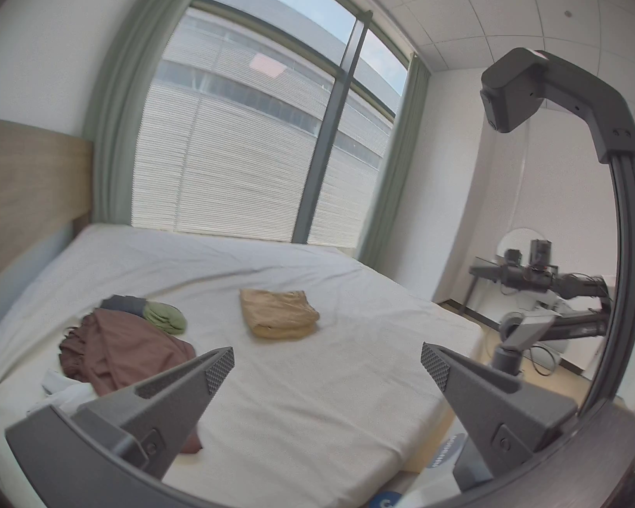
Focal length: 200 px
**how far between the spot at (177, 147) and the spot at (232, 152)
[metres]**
0.39 m

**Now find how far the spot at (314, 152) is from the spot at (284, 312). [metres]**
1.52 m

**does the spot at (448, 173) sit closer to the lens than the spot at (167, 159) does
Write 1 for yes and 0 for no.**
0

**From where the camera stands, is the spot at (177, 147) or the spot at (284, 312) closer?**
The spot at (284, 312)

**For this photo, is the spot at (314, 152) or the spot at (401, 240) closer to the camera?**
The spot at (314, 152)

